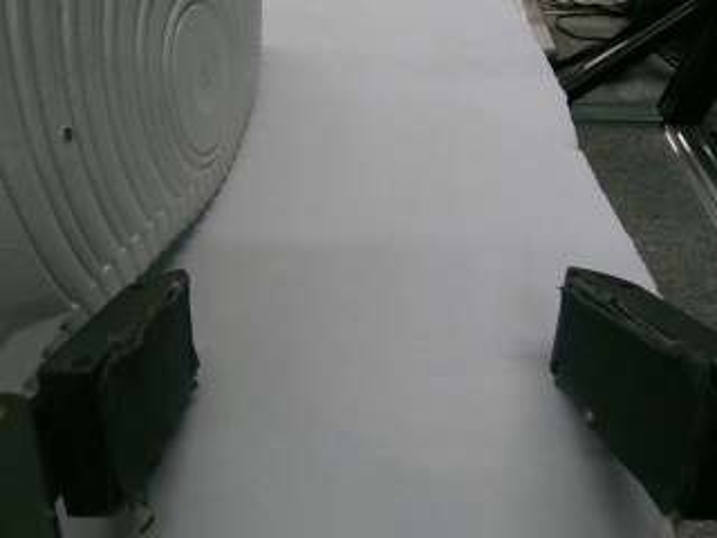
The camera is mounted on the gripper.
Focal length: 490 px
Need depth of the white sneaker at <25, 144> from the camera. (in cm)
7.0

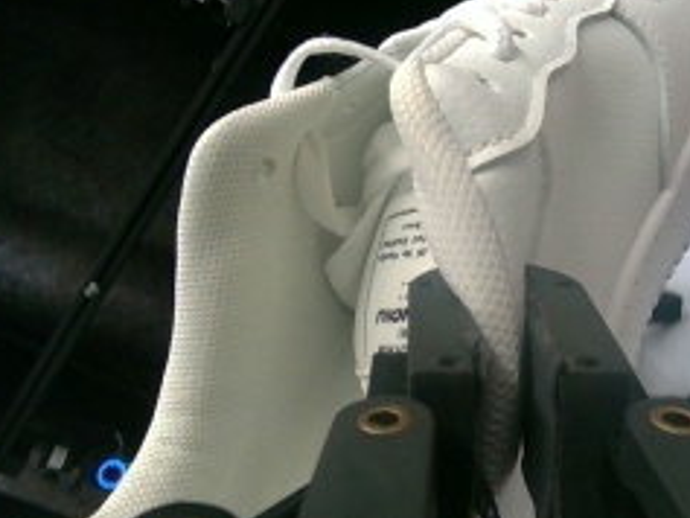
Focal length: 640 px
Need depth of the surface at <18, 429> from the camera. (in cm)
130.5

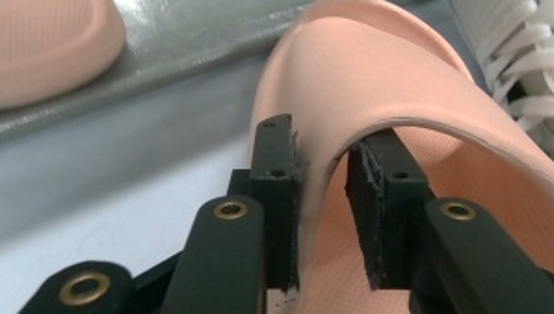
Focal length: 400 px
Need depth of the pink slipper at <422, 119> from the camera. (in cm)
10.0

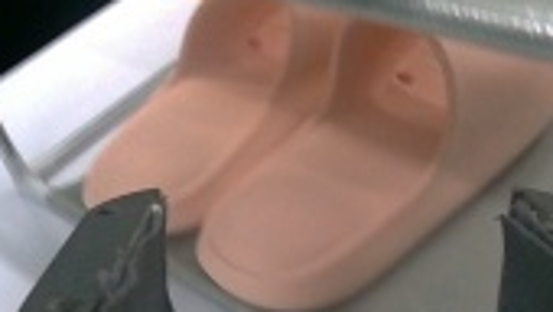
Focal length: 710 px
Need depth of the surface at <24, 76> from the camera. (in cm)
55.6

